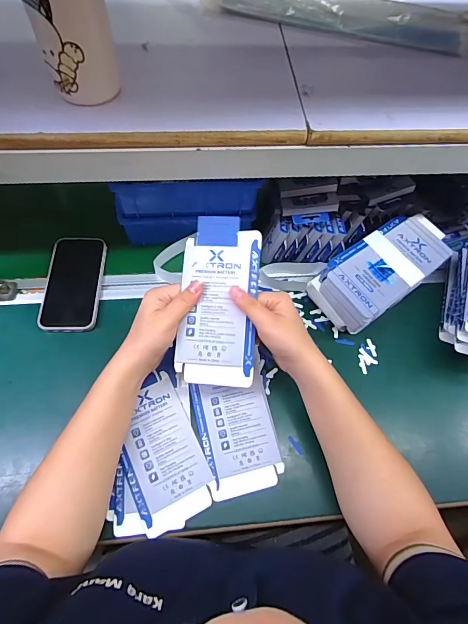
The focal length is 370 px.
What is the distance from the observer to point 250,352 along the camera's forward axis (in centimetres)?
40.8

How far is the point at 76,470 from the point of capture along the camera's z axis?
14.19 inches

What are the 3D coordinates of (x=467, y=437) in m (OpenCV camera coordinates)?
(0.294, 0.158, 0.462)

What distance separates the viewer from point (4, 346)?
0.487m

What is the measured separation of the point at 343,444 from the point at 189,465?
17.7 cm

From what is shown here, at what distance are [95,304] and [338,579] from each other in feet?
1.363

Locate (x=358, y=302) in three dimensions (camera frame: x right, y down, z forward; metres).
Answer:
(0.155, -0.012, 0.456)

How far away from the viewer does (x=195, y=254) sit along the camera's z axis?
0.426m

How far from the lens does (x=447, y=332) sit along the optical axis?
508 mm

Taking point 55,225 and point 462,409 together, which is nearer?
point 462,409

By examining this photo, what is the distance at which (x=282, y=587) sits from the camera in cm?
27.3

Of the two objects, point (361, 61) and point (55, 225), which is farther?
point (55, 225)

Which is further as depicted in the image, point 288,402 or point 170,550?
point 288,402

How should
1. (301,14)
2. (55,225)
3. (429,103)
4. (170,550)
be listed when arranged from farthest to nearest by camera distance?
1. (55,225)
2. (301,14)
3. (429,103)
4. (170,550)

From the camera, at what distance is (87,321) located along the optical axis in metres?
0.489

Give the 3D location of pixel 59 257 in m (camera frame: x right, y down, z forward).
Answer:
(-0.254, -0.079, 0.535)

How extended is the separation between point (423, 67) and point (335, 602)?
1.749ft

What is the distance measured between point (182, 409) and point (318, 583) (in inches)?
9.14

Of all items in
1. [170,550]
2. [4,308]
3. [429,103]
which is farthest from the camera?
[4,308]

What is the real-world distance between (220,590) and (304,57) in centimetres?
52.6

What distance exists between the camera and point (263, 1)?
17.35 inches

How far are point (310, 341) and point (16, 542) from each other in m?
0.337

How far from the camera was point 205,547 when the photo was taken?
36.2 centimetres
